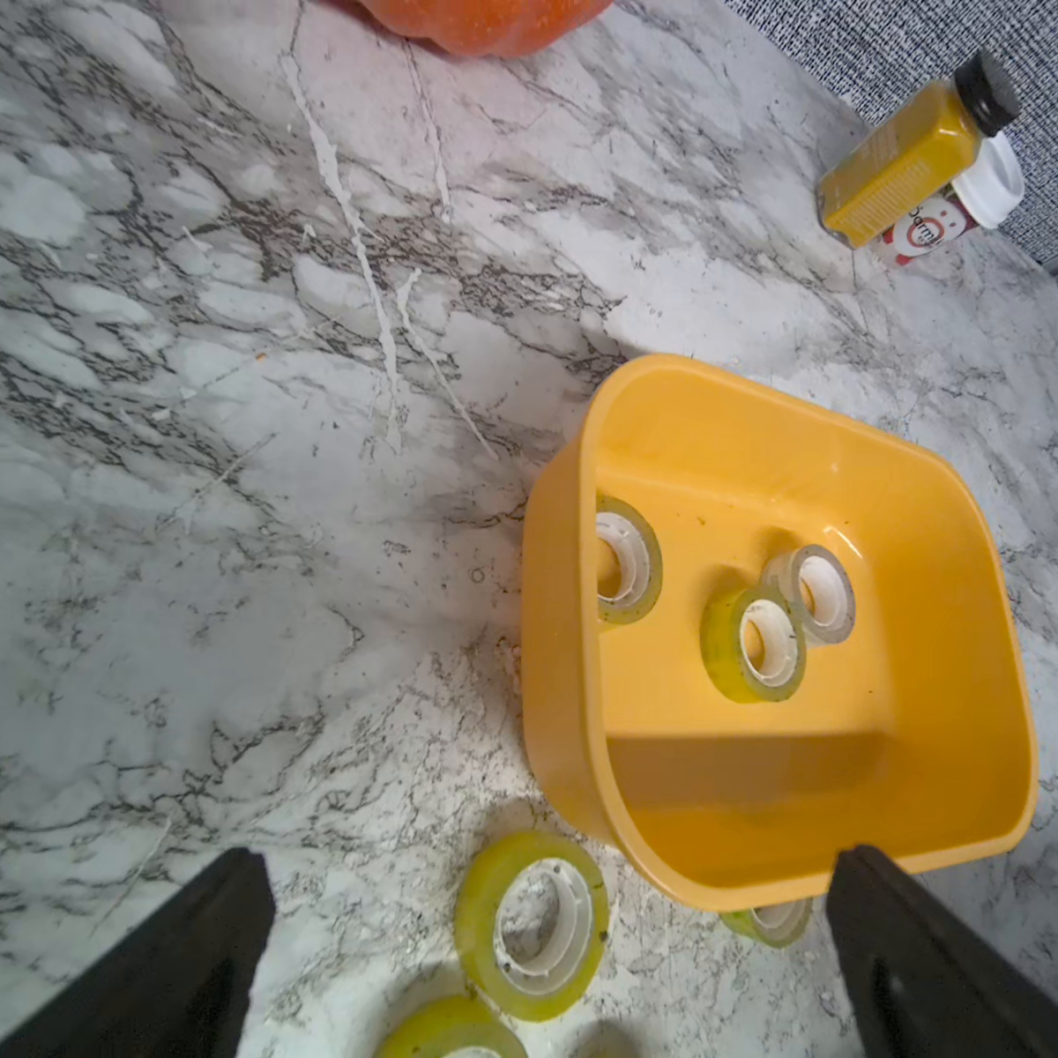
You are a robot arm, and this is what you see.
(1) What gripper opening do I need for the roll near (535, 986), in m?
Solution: 0.049
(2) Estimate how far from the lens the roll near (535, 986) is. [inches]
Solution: 6.9
